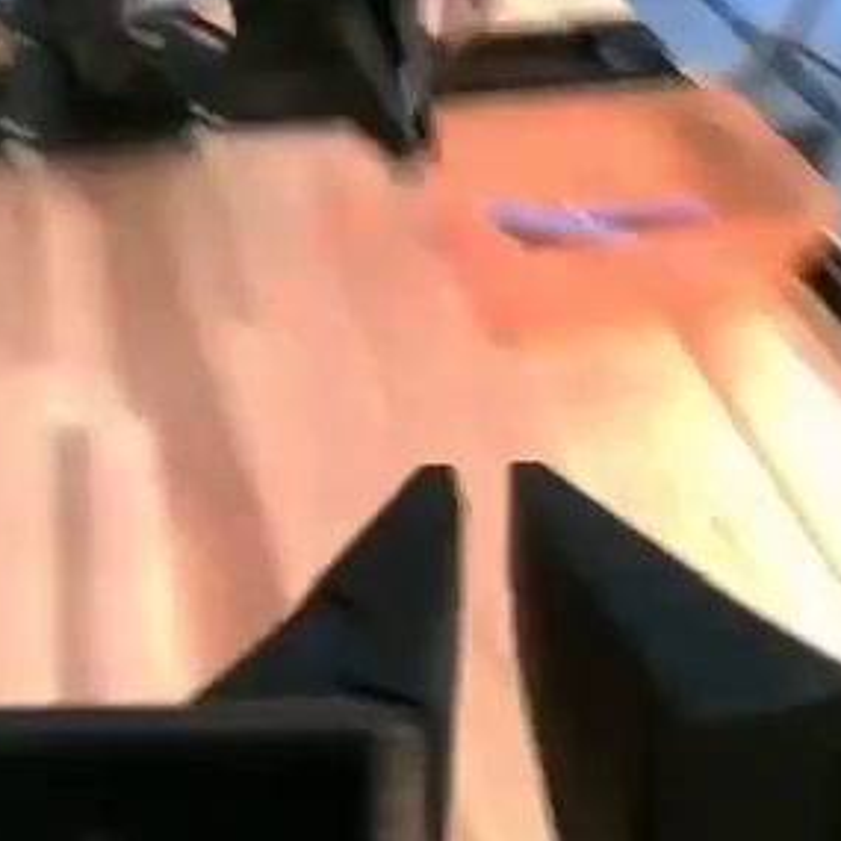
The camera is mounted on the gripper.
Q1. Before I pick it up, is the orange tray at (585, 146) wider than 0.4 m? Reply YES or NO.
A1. NO

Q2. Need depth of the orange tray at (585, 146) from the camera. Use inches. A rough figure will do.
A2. 22

